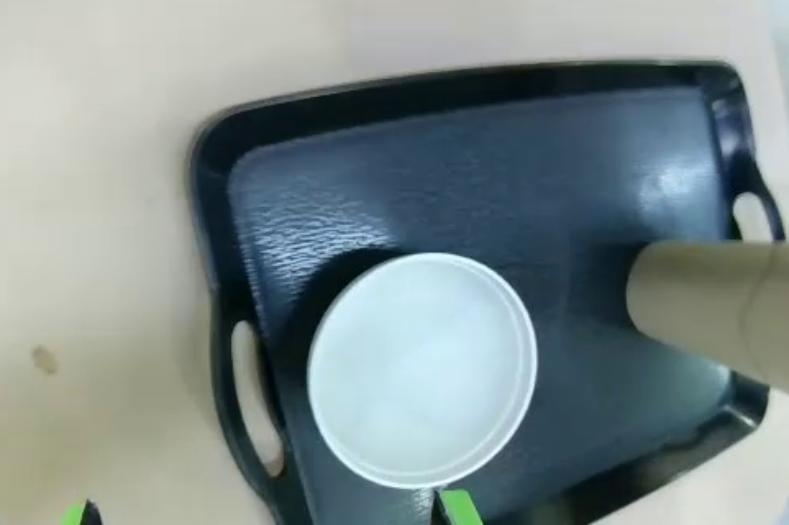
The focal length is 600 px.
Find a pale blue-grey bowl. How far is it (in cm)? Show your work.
Pixel: (422, 368)
Edges: (422, 253), (422, 488)
Size in pixels = 488 - 253 = 235 px
Real size ≈ 11.2 cm
Distance = focal length · real size / size in pixels = 600 · 11.2 / 235 = 28.6 cm
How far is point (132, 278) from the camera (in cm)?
29.2
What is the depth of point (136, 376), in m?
0.30
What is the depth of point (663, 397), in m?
0.37
